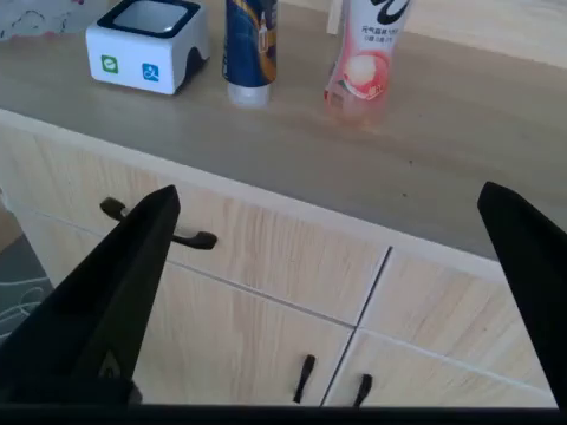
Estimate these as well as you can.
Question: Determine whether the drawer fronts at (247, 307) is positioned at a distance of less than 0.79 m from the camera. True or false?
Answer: True

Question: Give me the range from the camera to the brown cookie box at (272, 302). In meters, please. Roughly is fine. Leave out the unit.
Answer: No brown cookie box in view

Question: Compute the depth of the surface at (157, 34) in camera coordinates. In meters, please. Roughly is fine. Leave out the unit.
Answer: 0.41

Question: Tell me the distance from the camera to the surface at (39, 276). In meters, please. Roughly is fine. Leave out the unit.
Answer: 1.38

